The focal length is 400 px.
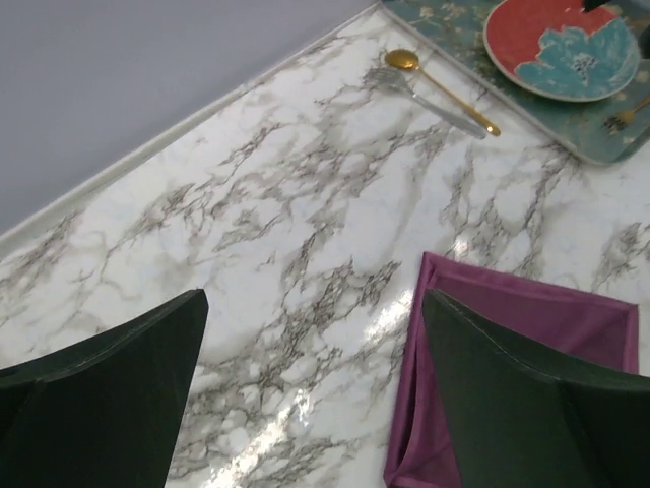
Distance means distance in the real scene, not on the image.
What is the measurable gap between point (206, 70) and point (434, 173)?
0.322 metres

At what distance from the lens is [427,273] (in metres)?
0.455

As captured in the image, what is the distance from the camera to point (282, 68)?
58.4 cm

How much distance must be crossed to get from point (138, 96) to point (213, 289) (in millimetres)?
246

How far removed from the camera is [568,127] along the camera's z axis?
1.765 feet

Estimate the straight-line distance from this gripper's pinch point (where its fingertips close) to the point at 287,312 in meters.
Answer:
0.301

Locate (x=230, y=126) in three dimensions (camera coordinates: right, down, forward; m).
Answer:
(-0.134, -0.167, 0.543)

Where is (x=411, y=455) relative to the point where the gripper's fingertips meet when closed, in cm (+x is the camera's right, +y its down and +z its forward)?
(8.7, 18.0, 23.0)

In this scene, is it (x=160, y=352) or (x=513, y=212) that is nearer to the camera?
(x=160, y=352)

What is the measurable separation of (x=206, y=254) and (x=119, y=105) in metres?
0.201

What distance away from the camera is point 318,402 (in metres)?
0.408

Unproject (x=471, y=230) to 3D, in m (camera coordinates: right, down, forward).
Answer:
(0.176, -0.023, 0.484)

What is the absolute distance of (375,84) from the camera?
22.56 inches

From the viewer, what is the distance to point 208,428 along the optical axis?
1.303ft

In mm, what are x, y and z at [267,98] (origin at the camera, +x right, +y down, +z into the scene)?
(-85, -214, 563)

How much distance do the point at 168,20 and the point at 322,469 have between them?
49.2 cm

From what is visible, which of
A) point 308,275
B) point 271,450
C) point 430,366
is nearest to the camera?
point 271,450

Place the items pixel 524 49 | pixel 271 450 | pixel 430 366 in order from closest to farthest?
pixel 271 450 < pixel 430 366 < pixel 524 49

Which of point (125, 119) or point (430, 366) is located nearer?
point (430, 366)

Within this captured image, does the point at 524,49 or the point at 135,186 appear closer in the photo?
the point at 135,186

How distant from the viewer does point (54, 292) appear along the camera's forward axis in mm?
450

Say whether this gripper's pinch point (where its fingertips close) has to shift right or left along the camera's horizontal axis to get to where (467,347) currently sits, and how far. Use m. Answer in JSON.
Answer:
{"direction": "right", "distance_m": 0.042}

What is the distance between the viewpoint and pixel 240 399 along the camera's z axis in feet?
1.339

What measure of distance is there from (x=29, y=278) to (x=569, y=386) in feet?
1.810

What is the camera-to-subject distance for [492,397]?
8.6 cm

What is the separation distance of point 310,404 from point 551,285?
0.304 m

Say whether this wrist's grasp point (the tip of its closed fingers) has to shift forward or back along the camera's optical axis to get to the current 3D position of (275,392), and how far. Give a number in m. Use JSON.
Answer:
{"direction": "forward", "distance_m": 0.261}
